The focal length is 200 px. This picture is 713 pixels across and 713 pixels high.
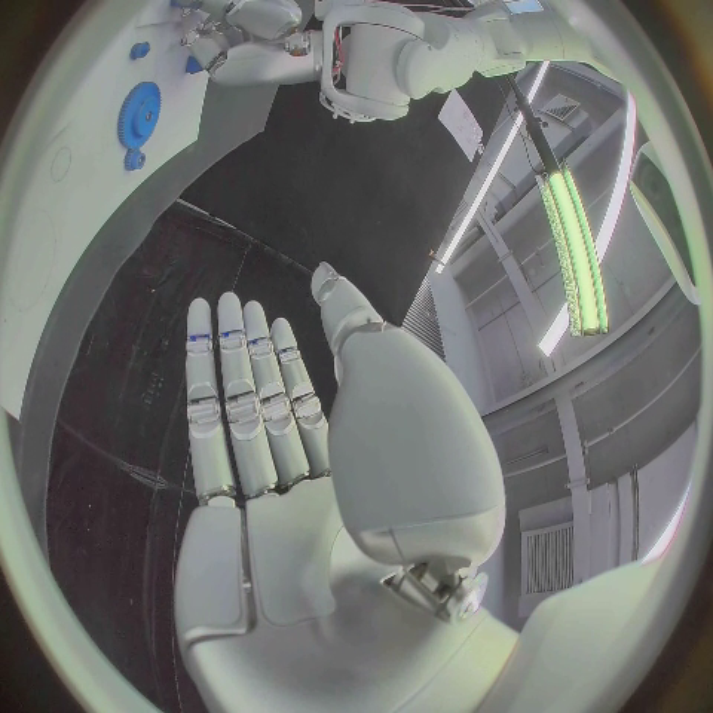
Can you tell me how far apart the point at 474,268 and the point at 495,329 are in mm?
773

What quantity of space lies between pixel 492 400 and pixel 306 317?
2.483 m

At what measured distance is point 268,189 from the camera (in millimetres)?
757

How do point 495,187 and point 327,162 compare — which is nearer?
point 327,162

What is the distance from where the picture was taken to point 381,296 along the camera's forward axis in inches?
47.22

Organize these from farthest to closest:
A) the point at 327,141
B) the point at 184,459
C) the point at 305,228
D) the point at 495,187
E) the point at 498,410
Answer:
the point at 495,187 → the point at 498,410 → the point at 305,228 → the point at 327,141 → the point at 184,459

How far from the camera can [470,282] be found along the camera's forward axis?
256.9 centimetres

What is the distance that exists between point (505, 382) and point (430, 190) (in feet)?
7.205

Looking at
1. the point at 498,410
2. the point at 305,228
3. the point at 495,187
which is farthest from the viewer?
the point at 495,187

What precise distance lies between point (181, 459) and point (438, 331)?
1.951m

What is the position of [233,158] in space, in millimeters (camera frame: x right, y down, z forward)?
(-513, -705, 637)

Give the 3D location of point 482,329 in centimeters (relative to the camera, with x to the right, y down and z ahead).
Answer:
(190.3, -31.1, 250.8)

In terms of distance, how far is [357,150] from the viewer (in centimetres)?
74.7

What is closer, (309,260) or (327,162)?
(327,162)

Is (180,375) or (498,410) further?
(498,410)

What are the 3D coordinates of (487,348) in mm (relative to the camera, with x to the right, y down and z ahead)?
(1916, -85, 2392)

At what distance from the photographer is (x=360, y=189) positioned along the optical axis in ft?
2.798

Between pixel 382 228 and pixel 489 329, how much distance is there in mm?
2301

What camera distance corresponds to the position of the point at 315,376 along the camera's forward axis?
849mm

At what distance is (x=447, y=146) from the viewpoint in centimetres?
78.1

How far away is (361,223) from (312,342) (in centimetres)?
54.8

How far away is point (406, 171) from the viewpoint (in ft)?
2.754

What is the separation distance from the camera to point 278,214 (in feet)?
2.726
